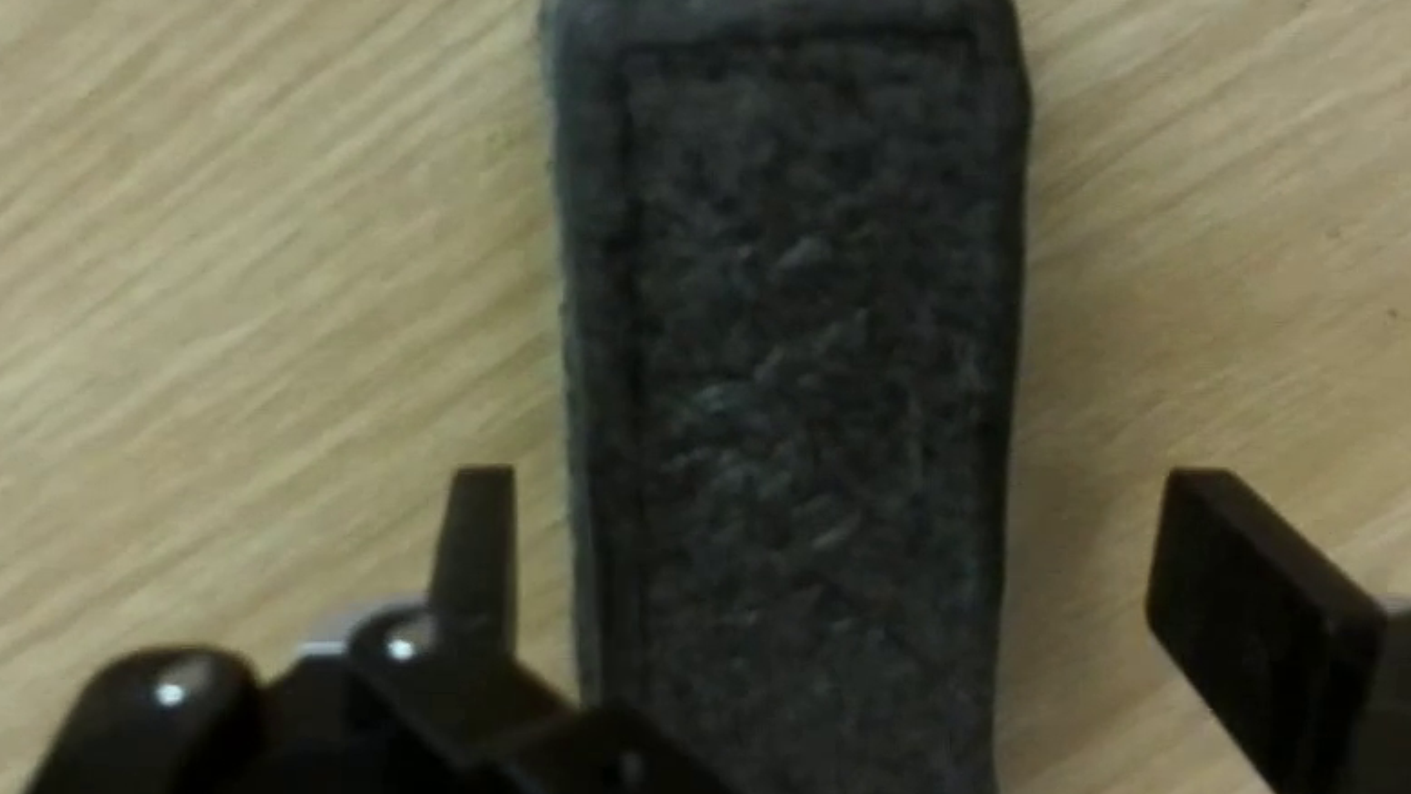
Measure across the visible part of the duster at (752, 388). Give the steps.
Physical size ≈ 5.0 cm
Edges: (565, 399), (1016, 373)
Size in pixels = √((1016 − 565)² + (399 − 373)²) = 452 px
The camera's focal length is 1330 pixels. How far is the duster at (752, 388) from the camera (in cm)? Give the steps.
Depth = focal length × physical size / size in pixels = 1330 × 5.0 / 452 = 14.7 cm
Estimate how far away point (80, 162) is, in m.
0.155
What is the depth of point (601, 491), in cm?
15.0
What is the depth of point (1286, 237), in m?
0.165
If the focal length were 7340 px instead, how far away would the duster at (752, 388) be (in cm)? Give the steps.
Depth = focal length × physical size / size in pixels = 7340 × 5.0 / 452 = 81.2 cm
